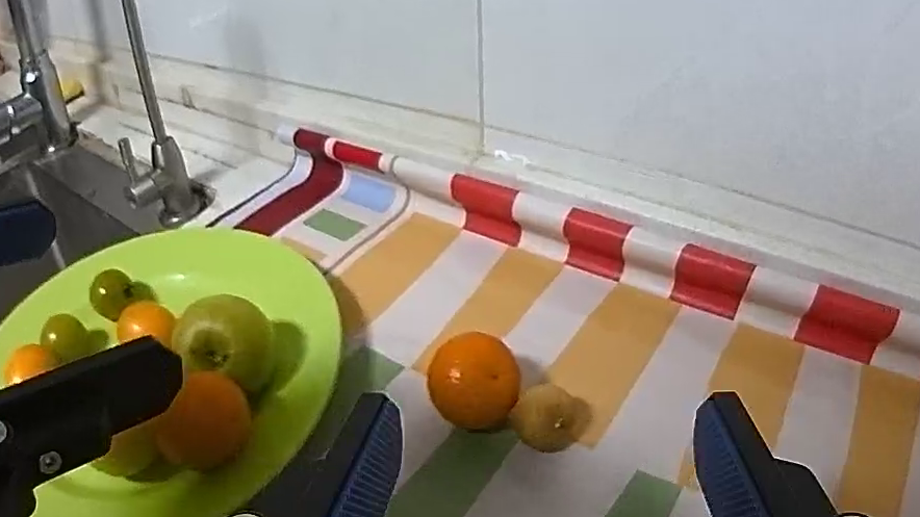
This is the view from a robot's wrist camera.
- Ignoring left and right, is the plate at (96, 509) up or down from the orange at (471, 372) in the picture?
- Down.
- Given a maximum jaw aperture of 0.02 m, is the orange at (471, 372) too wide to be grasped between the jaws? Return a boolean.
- True
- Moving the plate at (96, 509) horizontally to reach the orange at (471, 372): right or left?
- Right.
